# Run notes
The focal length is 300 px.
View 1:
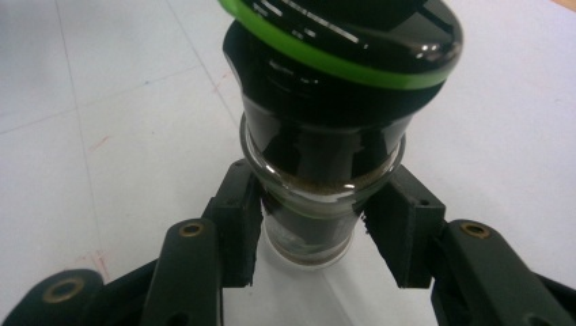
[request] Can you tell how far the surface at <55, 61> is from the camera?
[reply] The camera is 0.228 meters from the surface at <55, 61>.
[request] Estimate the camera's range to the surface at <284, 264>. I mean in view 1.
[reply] Close to 0.141 meters.
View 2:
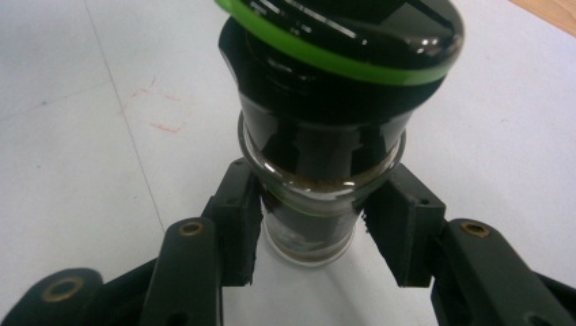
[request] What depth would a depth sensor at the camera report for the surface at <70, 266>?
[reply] Estimated at 0.133 meters.
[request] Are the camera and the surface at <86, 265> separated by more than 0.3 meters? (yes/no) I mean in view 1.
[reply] no
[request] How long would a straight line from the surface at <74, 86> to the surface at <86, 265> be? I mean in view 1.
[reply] Estimated: 0.139 meters.
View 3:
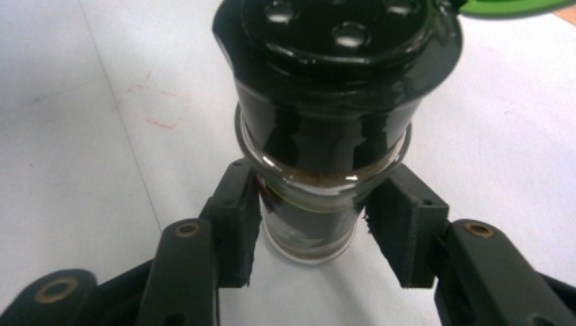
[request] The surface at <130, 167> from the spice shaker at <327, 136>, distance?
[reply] ~0.143 meters
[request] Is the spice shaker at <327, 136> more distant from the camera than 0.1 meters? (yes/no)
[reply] no
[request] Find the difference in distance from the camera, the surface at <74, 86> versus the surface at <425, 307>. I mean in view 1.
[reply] The surface at <74, 86> sits 0.084 meters further back.
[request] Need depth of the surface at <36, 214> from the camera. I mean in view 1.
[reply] Approximately 0.158 meters.
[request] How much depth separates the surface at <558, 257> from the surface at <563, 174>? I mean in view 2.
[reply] It's 0.021 meters farther away.
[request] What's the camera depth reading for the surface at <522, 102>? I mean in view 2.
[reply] Somewhere near 0.177 meters.
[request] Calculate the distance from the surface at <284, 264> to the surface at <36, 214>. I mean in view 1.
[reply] Estimated: 0.136 meters.
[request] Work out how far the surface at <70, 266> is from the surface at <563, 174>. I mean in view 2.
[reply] Estimated: 0.245 meters.
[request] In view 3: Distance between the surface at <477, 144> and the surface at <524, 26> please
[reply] About 0.117 meters apart.
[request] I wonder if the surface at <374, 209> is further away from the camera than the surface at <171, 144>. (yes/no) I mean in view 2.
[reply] no
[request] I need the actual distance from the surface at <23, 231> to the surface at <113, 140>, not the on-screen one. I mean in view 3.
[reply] About 0.058 meters, straight-line.
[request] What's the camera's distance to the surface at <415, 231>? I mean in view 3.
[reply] It's roughly 0.070 meters from the lens.
